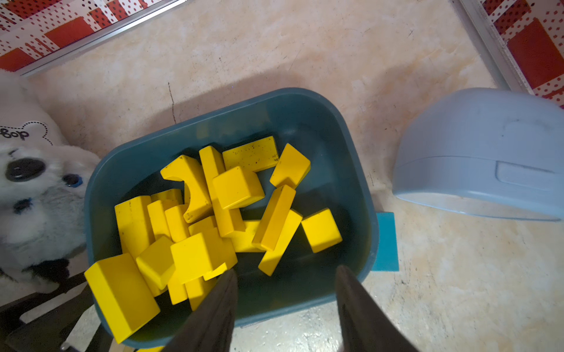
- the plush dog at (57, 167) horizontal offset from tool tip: 21 centimeters left.
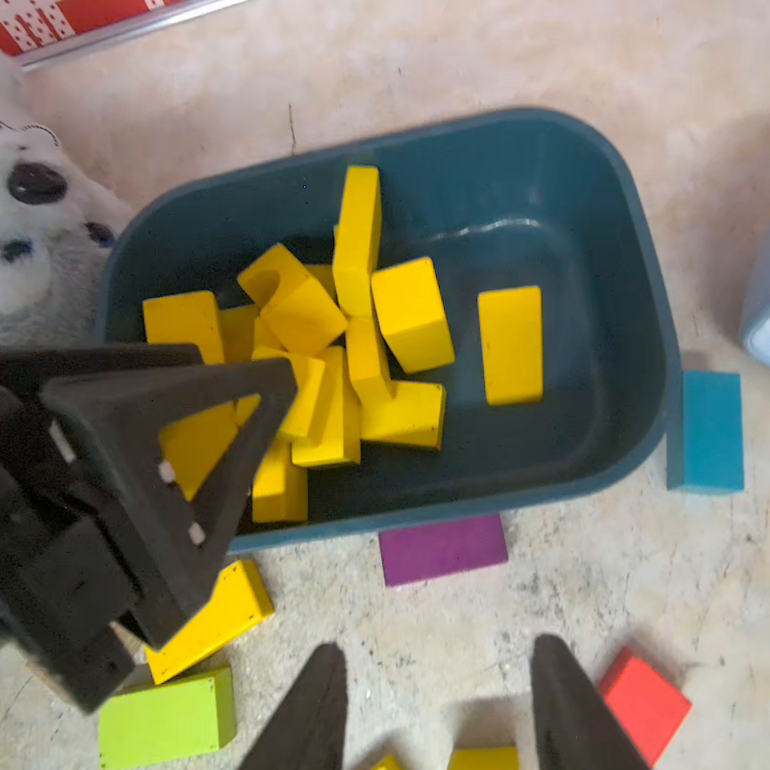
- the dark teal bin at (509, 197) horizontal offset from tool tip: 4 centimeters right.
